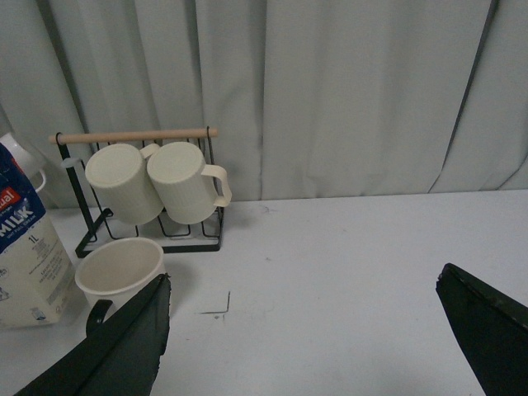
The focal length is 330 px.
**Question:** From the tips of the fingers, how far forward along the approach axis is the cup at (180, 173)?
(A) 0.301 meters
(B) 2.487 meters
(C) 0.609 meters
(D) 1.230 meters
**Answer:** A

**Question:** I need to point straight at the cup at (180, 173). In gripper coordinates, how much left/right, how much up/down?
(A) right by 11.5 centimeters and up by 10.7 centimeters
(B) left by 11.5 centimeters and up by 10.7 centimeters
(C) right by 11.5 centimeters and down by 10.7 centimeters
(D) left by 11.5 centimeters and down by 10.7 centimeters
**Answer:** D

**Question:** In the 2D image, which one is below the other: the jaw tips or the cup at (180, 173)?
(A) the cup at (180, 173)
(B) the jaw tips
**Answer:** B

